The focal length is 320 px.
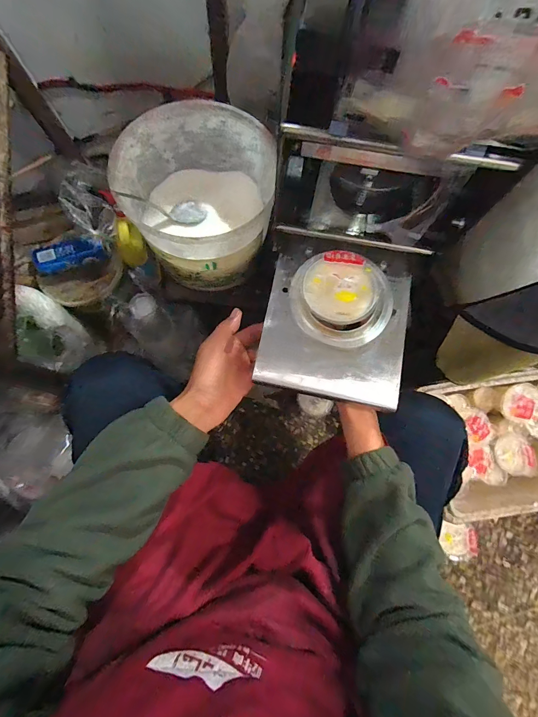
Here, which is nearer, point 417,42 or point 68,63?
point 417,42

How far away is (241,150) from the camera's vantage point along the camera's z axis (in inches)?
18.22

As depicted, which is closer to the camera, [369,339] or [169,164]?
[369,339]

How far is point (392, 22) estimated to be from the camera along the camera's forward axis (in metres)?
0.136

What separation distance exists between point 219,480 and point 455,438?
1.096 feet

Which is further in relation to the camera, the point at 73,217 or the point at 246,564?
the point at 73,217

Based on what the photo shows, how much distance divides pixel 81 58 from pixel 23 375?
0.663 metres

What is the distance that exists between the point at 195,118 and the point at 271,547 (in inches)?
23.36

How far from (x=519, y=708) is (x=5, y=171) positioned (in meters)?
1.547

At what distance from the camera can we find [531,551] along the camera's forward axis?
882 millimetres

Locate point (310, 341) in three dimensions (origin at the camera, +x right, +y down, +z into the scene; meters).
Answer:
(0.052, -0.022, 0.401)

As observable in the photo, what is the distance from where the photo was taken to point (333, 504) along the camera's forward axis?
17.32 inches

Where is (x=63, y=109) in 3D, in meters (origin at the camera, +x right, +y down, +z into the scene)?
(-0.437, -0.532, 0.657)

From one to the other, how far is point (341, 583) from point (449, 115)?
0.472 metres

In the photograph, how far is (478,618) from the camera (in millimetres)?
849

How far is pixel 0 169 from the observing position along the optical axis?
463 mm

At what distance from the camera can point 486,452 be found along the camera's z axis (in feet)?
2.563

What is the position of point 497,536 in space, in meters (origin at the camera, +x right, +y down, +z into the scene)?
(0.601, 0.462, 0.879)

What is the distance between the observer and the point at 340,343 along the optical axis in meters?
0.397

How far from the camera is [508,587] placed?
0.864m

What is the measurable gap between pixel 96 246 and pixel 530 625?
55.86 inches

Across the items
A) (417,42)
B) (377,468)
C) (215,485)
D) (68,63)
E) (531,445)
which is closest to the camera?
(417,42)

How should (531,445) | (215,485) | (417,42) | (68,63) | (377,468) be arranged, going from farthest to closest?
(531,445)
(68,63)
(215,485)
(377,468)
(417,42)
